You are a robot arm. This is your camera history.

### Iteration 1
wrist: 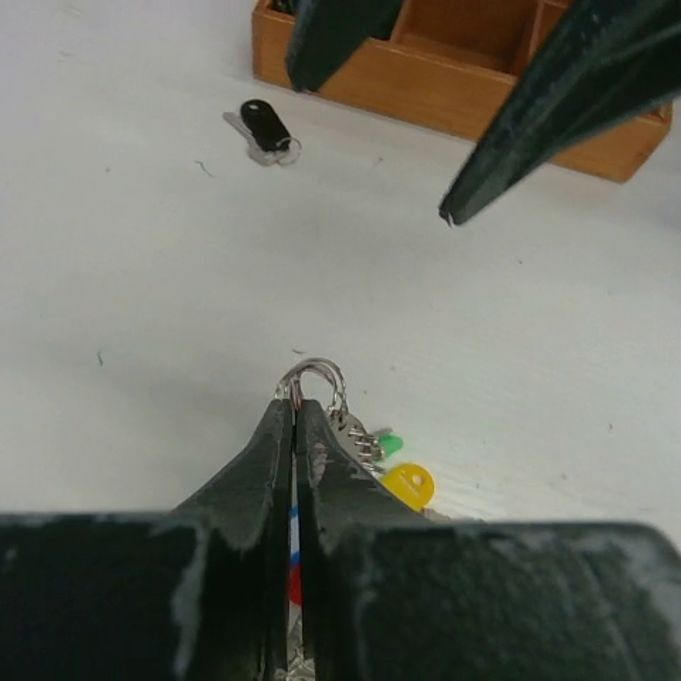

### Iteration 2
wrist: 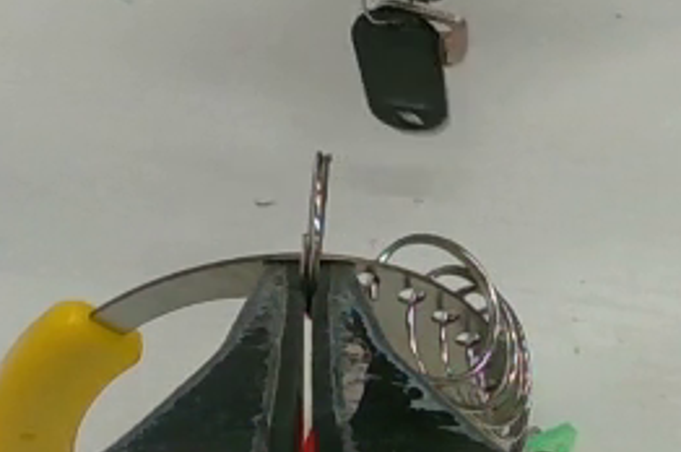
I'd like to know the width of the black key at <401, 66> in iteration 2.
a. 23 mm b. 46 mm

a.

